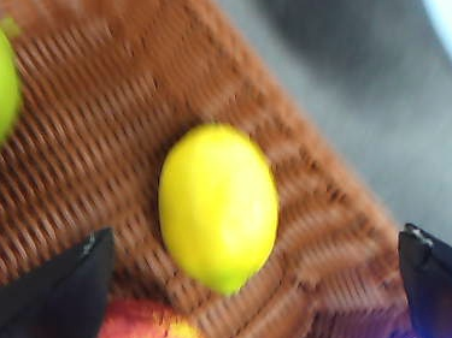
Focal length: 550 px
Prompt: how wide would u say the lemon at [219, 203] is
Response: 5.7 centimeters

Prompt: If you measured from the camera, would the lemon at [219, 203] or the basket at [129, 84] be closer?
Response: the lemon

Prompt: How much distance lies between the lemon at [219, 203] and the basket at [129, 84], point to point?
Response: 10.7 centimeters

